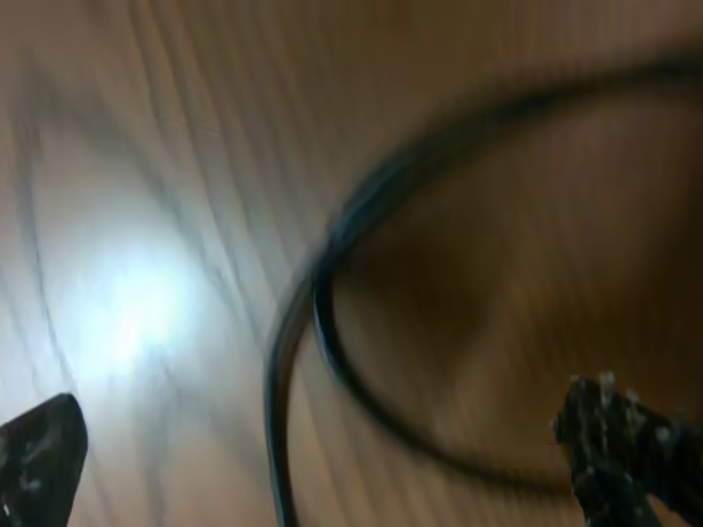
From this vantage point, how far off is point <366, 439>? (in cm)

I'd estimate 16.3 cm.

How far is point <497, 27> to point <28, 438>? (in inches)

It comes to 5.9 in.

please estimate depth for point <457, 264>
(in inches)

About 6.0 in.

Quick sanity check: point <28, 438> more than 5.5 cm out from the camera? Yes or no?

Yes.

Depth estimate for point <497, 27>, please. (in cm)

About 14.0 cm from the camera.

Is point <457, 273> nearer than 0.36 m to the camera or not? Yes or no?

Yes.

